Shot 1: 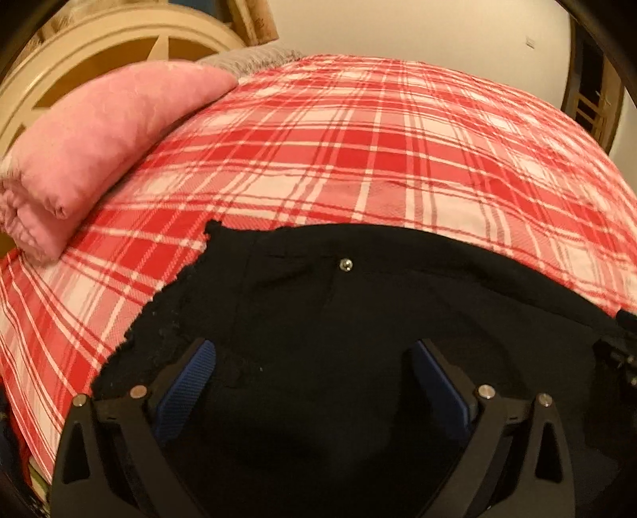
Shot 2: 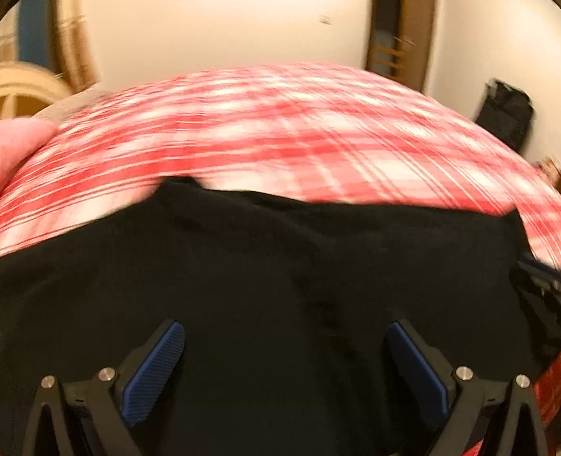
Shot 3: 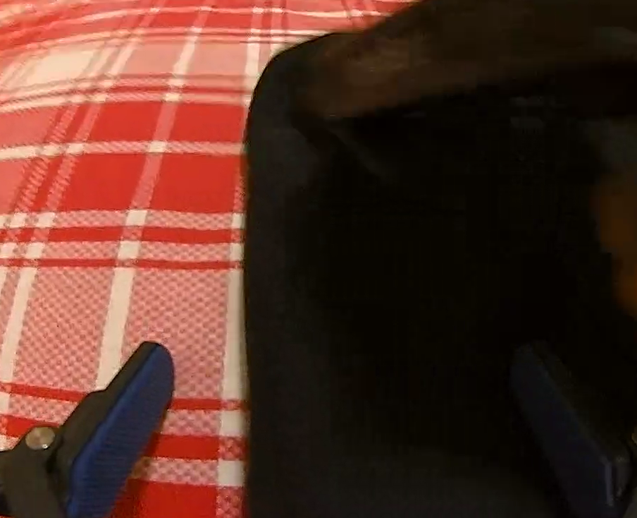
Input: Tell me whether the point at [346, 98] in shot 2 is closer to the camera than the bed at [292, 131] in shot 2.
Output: no
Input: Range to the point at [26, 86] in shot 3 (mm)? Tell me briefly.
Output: Looks like 195 mm.
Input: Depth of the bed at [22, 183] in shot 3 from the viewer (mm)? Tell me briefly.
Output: Approximately 149 mm.
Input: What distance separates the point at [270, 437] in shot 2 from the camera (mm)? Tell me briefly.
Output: Roughly 70 mm.
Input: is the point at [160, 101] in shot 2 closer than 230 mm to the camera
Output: no
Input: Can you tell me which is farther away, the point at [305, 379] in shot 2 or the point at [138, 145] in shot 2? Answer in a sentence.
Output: The point at [138, 145] in shot 2 is the more distant one.
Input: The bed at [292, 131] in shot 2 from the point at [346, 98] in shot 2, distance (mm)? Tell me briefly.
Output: Roughly 260 mm.
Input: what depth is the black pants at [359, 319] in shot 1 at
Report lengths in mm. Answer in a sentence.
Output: That's 120 mm.
